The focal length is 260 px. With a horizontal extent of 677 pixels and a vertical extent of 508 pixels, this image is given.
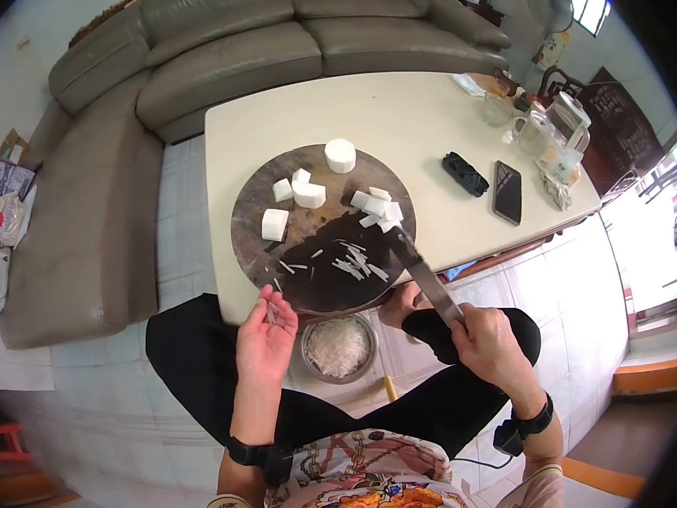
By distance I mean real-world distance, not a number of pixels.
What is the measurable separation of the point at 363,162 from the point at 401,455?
50.7 cm

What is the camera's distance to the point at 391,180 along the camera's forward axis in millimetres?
451

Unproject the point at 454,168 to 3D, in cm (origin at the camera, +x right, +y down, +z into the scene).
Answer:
(24.8, -18.2, 49.1)

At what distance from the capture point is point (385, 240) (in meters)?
0.413

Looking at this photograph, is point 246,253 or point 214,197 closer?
point 246,253

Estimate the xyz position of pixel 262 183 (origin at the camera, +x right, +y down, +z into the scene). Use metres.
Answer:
(-0.135, -0.128, 0.442)

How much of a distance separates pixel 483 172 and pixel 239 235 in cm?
54.5

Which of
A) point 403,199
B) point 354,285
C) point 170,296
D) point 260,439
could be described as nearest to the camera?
point 260,439

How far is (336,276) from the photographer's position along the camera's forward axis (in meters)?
0.389

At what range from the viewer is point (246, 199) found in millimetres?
430

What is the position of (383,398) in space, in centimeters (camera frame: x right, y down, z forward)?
(16.3, 48.6, 78.3)

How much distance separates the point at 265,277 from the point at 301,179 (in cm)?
17.5

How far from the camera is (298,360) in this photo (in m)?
0.776

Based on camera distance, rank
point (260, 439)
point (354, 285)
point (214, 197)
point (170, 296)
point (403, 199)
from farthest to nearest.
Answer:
1. point (170, 296)
2. point (214, 197)
3. point (403, 199)
4. point (354, 285)
5. point (260, 439)

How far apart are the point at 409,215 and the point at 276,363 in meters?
0.310

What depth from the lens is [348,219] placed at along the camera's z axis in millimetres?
424

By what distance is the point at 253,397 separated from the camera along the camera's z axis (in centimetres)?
26.6

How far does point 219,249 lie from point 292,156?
22.1 cm

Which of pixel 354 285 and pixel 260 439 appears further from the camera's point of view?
pixel 354 285

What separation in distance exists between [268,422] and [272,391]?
49 millimetres

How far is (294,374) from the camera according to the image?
2.582ft

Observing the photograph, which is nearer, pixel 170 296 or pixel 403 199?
pixel 403 199

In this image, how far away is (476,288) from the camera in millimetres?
933
